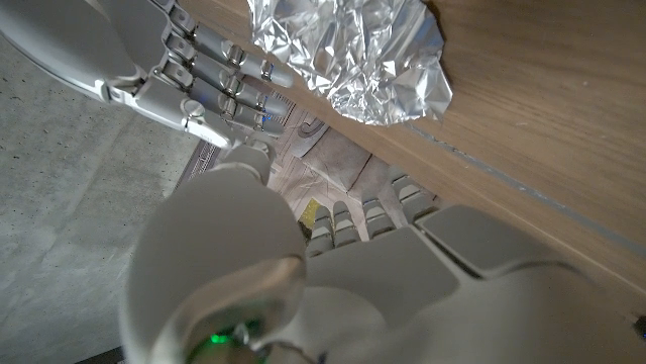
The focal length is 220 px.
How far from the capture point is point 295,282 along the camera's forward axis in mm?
51

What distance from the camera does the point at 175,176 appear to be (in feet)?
3.253

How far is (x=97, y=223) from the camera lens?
85.4 cm

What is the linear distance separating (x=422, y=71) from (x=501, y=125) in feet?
0.286

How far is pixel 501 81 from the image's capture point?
155 millimetres

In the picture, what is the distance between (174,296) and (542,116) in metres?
0.226

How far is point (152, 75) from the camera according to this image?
0.552 ft

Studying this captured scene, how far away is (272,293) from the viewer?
48 millimetres

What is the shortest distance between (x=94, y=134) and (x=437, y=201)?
1025mm

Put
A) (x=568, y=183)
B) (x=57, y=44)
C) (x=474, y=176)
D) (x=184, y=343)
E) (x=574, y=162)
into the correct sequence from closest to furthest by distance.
(x=184, y=343)
(x=57, y=44)
(x=574, y=162)
(x=568, y=183)
(x=474, y=176)

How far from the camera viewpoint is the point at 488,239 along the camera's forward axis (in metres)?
0.060

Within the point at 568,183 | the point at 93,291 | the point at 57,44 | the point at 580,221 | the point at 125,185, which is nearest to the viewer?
the point at 57,44

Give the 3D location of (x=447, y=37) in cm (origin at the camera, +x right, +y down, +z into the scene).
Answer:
(8.9, -9.4, 15.4)

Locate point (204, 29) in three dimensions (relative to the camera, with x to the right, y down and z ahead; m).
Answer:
(-0.098, -0.125, 0.194)

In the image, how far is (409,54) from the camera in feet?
0.519

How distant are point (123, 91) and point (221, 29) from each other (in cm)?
51.1

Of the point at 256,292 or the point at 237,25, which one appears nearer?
the point at 256,292

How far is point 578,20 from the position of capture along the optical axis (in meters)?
0.102

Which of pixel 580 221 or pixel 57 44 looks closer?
pixel 57 44

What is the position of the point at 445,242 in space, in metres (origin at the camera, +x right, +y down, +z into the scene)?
(0.037, 0.014, 0.065)

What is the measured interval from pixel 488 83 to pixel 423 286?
173mm

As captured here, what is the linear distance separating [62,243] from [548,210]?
4.256 ft

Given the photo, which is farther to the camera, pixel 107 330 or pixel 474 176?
pixel 107 330
